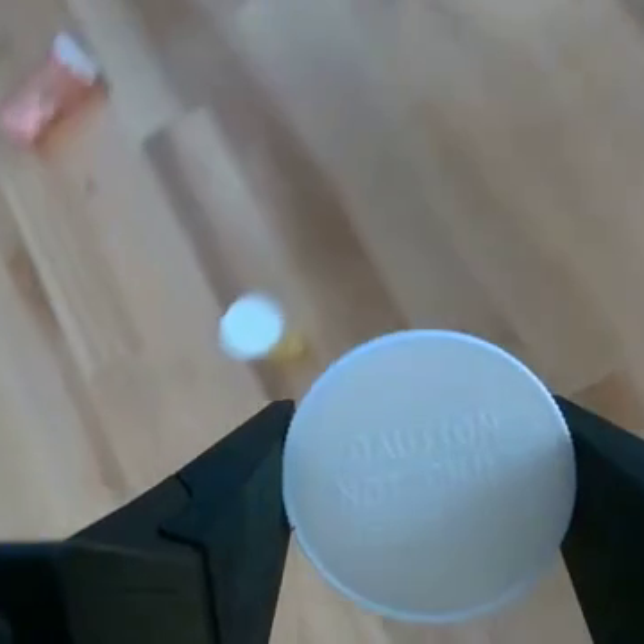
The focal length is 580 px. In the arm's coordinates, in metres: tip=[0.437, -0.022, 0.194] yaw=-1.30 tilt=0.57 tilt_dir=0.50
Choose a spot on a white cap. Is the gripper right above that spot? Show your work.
White cap: pixel (432, 471)
Spot straight below the gripper: (423, 421)
Offset right in the picture ≈ 0.003 m
Offset up in the picture ≈ -0.008 m
Picture right, in the arm's axes = (cos(yaw), sin(yaw)) = (cos(-1.30), sin(-1.30)) = (0.267, -0.964)
Picture up, in the arm's axes = (-sin(yaw), cos(yaw)) = (0.964, 0.267)
Move = offset right × picture right + offset up × picture up = 0.003 × (0.267, -0.964) + (-0.008) × (0.964, 0.267) = (-0.007, -0.005) m
New position = tip + move = (0.437, -0.022) + (-0.007, -0.005) = (0.430, -0.027) m
Distance to move = √((-0.007)² + (-0.005)²) = 0.009 m
Lined up (within 0.02 m)? 0.009 < 0.02, so yes
